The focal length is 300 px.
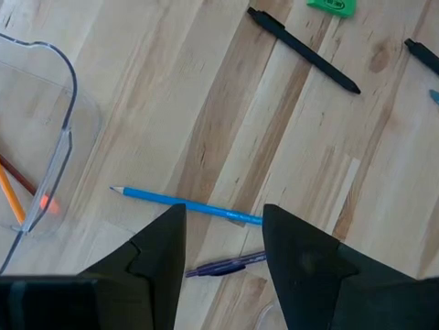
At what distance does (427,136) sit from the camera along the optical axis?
336mm

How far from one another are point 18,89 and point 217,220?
239 millimetres

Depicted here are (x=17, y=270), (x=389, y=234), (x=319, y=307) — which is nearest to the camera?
(x=319, y=307)

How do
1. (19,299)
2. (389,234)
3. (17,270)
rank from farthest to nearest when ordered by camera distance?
(389,234) > (17,270) > (19,299)

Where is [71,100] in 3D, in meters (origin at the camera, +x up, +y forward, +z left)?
(0.065, 0.289, 0.149)

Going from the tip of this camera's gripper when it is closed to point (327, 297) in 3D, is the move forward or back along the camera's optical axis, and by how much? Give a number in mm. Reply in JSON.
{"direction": "back", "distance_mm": 44}

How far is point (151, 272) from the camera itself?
0.060m

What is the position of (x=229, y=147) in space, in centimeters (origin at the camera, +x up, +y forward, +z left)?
(1.8, 30.8, -0.9)

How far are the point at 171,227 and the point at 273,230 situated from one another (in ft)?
0.105

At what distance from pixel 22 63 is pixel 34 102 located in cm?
4.1

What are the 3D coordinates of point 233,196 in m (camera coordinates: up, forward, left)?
(-0.032, 0.307, -0.014)

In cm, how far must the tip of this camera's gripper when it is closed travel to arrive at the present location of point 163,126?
20.8

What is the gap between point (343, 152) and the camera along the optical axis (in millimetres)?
323

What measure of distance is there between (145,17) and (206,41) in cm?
6.7

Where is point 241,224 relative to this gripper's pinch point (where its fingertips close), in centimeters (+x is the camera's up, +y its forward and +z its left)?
(-4.1, 19.7, -1.8)

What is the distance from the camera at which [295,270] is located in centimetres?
8.0

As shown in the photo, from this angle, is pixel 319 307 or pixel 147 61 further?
pixel 147 61

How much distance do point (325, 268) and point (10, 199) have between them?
300mm

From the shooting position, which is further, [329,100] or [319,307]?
[329,100]

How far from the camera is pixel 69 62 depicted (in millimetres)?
290

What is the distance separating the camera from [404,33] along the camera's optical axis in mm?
336

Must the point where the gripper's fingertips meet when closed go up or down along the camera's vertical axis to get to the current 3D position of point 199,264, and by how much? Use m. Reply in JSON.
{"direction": "down", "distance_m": 0.081}

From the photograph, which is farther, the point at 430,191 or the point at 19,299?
the point at 430,191

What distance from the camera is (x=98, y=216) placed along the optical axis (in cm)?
28.9

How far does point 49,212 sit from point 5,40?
17.7 centimetres

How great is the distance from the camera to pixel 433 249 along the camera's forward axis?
0.332 m

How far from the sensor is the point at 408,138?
333 millimetres
